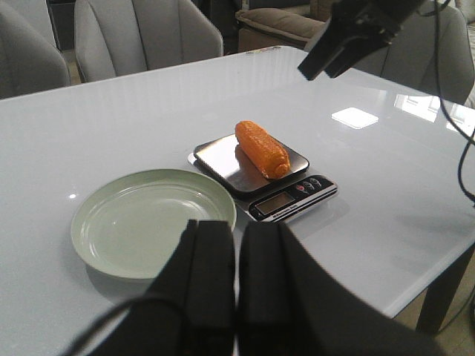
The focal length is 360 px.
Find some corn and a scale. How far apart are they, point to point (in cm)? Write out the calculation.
Corn: at (268, 155), depth ≈ 48.7 cm
Scale: at (266, 199), depth ≈ 48.9 cm
Difference in the image plane ≈ 6.0 cm
Depth difference = 48.9 − 48.7 = 0.2 cm
Distance = √(difference in the image plane² + depth difference²) = √(6.0² + 0.2²) = 6.0 cm
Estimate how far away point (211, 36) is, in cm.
121.0
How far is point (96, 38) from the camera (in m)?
1.089
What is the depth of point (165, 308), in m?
0.071
